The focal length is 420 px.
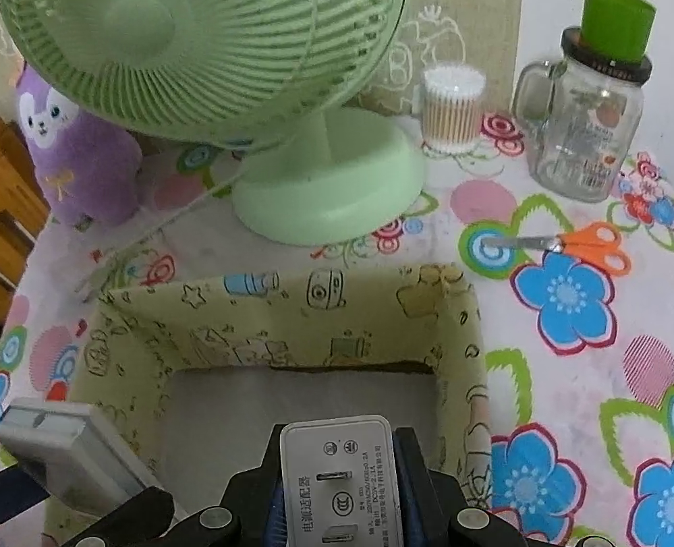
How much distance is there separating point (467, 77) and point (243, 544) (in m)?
0.367

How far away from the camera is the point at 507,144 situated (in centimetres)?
37.2

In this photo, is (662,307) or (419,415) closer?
(419,415)

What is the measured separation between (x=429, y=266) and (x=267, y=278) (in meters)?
0.073

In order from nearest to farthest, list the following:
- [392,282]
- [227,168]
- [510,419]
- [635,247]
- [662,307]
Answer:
[392,282], [510,419], [662,307], [635,247], [227,168]

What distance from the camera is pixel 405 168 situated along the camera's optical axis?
0.346 m

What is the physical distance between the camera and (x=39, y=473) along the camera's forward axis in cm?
10.7

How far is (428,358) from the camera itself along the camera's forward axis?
22.3cm

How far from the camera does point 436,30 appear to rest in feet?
1.125

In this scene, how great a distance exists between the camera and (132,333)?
219mm

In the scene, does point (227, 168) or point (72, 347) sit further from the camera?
point (227, 168)

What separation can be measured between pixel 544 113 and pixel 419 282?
0.237 meters

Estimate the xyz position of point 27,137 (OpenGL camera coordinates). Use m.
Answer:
(-0.313, 0.153, -0.322)

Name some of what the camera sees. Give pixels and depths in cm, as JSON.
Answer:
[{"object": "adapter", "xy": [342, 500], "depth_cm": 8.3}]

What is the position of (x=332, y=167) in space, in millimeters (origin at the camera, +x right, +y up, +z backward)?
(-4, 90, -343)

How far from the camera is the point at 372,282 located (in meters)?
0.182

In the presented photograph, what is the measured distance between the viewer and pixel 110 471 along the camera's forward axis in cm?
10.7

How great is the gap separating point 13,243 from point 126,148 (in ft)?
1.152
